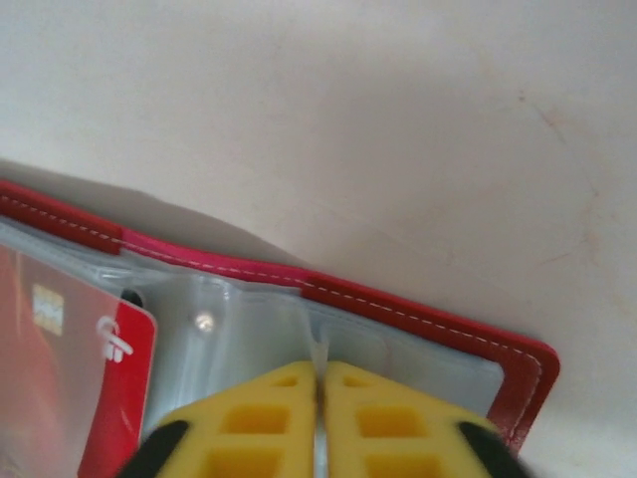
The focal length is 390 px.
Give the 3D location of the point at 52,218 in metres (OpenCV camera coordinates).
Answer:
(-0.065, -0.005, 0.095)

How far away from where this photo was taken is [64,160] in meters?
0.095

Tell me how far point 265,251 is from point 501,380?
0.061m

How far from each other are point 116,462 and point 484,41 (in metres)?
0.127

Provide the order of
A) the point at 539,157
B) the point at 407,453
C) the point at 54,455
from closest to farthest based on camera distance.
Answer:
the point at 407,453, the point at 539,157, the point at 54,455

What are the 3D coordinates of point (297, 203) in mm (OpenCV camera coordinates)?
(-4, -8, 89)

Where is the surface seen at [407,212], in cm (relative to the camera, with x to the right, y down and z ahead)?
(2.0, -0.6, 8.5)

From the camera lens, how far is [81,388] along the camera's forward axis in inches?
3.71

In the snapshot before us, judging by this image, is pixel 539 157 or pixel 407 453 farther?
pixel 539 157

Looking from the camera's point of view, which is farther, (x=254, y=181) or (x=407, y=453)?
(x=254, y=181)

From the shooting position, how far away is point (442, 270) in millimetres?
87

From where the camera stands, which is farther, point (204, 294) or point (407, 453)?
point (204, 294)

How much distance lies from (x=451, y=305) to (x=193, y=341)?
6.1 centimetres

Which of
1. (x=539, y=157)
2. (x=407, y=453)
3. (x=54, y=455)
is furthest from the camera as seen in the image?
(x=54, y=455)

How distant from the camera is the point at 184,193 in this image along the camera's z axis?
92 millimetres

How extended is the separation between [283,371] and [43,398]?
0.066 metres

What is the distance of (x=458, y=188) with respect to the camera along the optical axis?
82mm

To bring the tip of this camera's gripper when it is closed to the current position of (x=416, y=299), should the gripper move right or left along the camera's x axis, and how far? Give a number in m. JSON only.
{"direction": "right", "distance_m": 0.022}

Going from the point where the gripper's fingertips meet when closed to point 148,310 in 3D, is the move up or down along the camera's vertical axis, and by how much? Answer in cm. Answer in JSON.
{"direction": "up", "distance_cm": 1.7}

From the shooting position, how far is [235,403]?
7.0 cm

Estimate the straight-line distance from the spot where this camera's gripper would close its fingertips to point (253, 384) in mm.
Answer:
23

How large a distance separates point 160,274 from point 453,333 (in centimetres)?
6.8

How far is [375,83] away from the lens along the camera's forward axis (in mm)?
80

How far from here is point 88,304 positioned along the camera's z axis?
0.087 meters

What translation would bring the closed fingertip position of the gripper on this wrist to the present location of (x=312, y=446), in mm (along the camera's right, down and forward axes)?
(-2, -2, -36)

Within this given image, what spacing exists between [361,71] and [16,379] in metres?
0.114

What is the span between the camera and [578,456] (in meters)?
0.093
